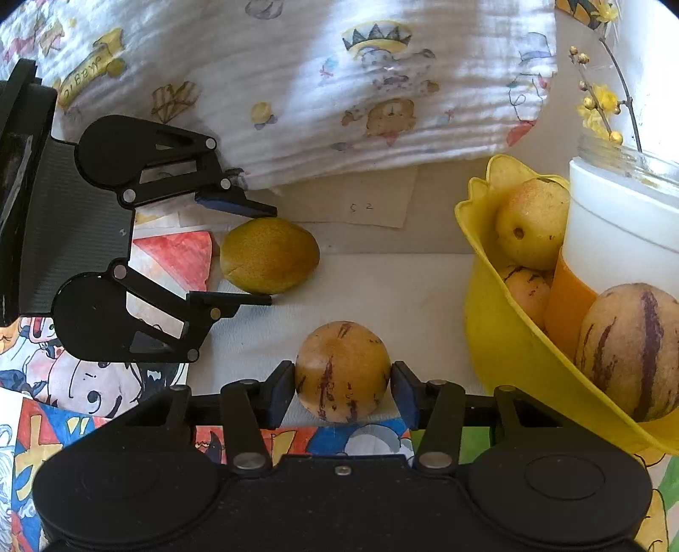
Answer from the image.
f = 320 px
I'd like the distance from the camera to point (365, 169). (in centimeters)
18.3cm
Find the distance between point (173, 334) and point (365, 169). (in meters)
0.166m
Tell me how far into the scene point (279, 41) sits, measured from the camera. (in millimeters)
130mm
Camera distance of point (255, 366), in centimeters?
18.3cm
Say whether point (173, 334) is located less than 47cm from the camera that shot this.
yes
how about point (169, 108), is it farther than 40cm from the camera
no
